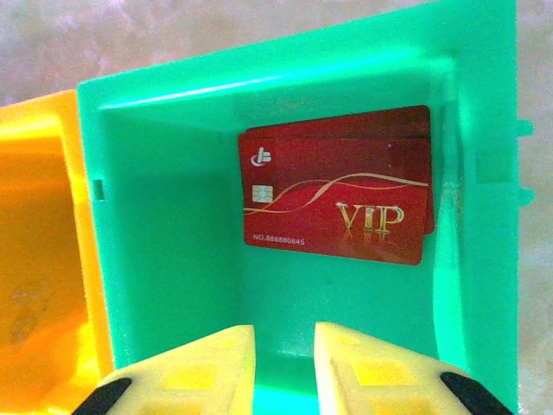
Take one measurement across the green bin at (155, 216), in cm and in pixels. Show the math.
Actual span ≈ 12.0 cm
Opposite edges: (95, 227), (522, 203)
Apparent span = √((522 - 95)² + (227 - 203)²) = 428 px
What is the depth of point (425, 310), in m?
0.148
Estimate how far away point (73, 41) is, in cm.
21.0
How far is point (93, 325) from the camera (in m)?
0.121
